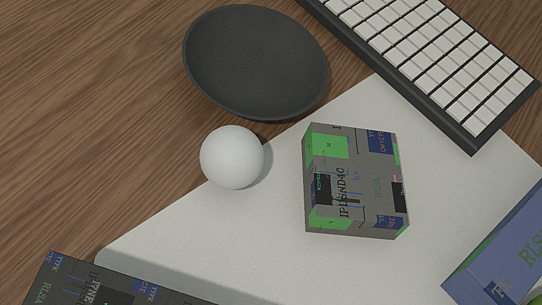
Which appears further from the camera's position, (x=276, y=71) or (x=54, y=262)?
(x=276, y=71)

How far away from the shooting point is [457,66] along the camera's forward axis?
55.7cm

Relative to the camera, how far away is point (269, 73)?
1.681ft

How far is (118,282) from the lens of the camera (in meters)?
0.328

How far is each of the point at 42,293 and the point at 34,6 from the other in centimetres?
28.0

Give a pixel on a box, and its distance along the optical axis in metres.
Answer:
[352, 182], 0.442 metres

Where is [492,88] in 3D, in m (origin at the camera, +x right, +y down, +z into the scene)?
(0.209, -0.061, 0.552)

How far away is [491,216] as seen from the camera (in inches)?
19.44

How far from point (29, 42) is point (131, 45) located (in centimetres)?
8.1

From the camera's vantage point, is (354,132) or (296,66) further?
(296,66)

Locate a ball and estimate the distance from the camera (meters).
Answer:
(231,157), 0.410 meters

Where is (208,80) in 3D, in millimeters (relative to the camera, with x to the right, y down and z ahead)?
(-52, -60, 490)

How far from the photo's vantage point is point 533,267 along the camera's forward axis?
0.428m

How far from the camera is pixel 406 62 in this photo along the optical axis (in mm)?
542

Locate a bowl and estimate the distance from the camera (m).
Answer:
[254, 62], 0.515 m

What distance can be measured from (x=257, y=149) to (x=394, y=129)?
0.508ft

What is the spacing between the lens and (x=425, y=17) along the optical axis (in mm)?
583

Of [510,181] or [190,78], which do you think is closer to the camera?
[190,78]

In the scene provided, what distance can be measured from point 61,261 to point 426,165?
312mm

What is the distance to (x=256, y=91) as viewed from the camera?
0.499 m
